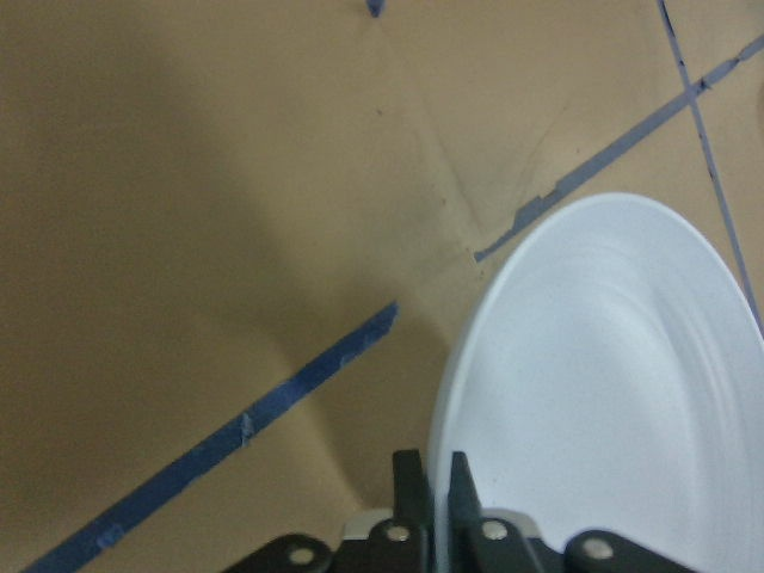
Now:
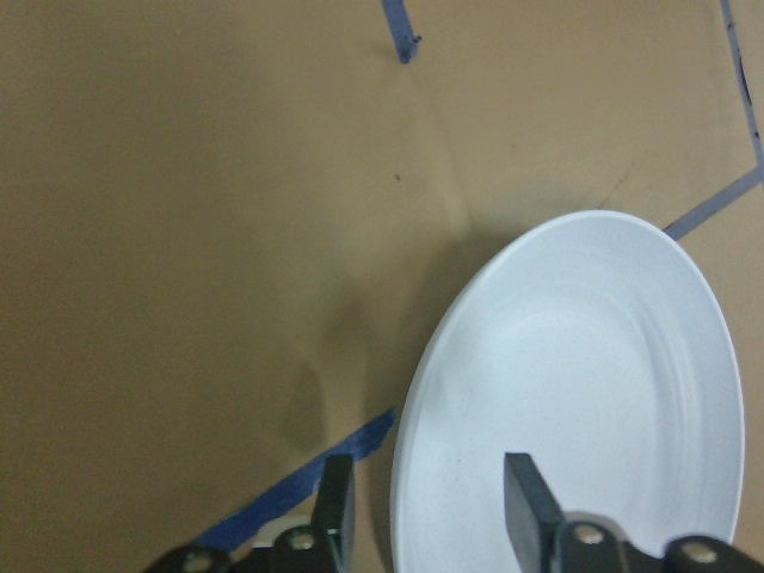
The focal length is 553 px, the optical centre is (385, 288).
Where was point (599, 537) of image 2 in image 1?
on the gripper
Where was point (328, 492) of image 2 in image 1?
on the gripper
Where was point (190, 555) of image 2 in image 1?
on the gripper
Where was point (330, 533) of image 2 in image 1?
on the gripper
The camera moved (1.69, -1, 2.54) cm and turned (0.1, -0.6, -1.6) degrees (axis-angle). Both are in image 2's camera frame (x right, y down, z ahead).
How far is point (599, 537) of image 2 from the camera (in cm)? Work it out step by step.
In image 1: it moves with the camera, so can't triangulate
Depth by eye ≈ 10.9 cm
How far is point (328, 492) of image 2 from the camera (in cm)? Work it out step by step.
In image 1: it moves with the camera, so can't triangulate
Depth by eye ≈ 13.4 cm
